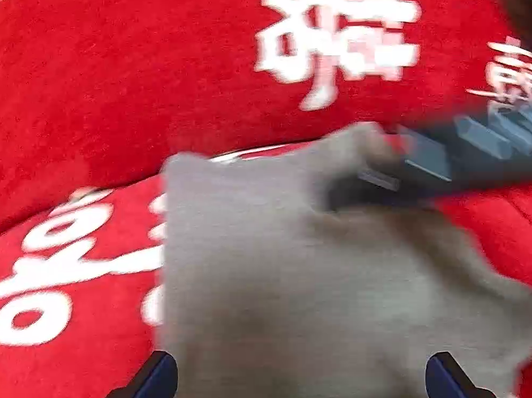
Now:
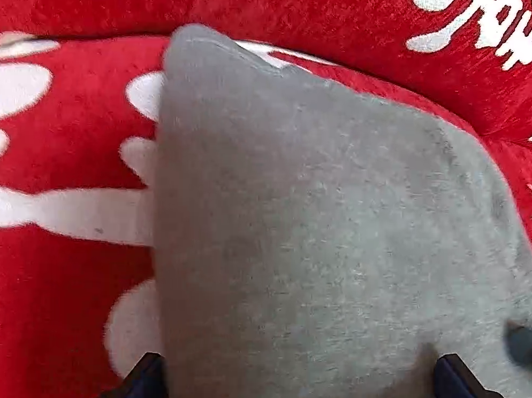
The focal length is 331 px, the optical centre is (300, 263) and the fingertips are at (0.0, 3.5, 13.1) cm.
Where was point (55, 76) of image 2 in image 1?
[113, 207]
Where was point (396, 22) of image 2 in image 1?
[287, 100]
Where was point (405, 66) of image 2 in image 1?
[321, 121]
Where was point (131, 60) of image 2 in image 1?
[153, 188]
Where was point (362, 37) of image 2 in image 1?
[276, 121]
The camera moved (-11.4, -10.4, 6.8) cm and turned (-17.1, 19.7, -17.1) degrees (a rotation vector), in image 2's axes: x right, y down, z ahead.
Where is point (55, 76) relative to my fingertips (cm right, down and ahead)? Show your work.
Match in image 1: (113, 207)
Lens distortion: too large to triangulate
Estimated depth: about 13.7 cm
Right of the camera: about -15.2 cm
Down from the camera: about -11.6 cm
Offset = (right, down, depth) - fingertips = (-15.2, -11.6, 13.7) - (0.0, 3.5, 13.1) = (-15.2, -15.1, 0.6) cm
Would the fingertips close on that exact spot? no
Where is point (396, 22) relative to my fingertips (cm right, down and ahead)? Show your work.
Match in image 1: (287, 100)
Lens distortion: too large to triangulate
Estimated depth: about 18.1 cm
Right of the camera: about 6.8 cm
Down from the camera: about -17.0 cm
Offset = (right, down, depth) - fingertips = (6.8, -17.0, 18.1) - (0.0, 3.5, 13.1) = (6.8, -20.5, 5.0) cm
Would the fingertips close on that exact spot? no
